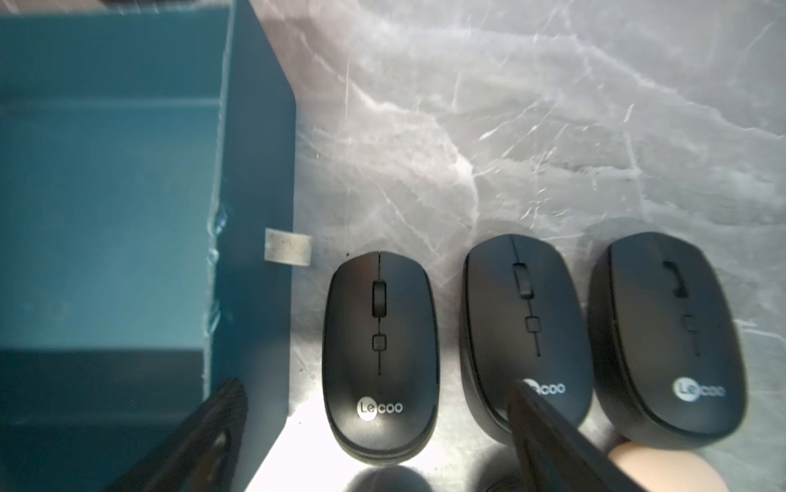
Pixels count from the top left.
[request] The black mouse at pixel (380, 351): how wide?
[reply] 5.6 centimeters.
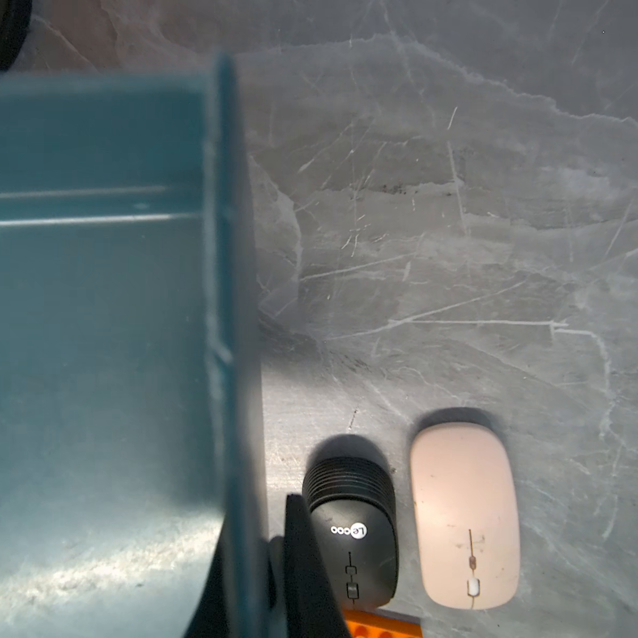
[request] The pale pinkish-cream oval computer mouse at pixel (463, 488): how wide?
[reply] 5.6 centimeters.
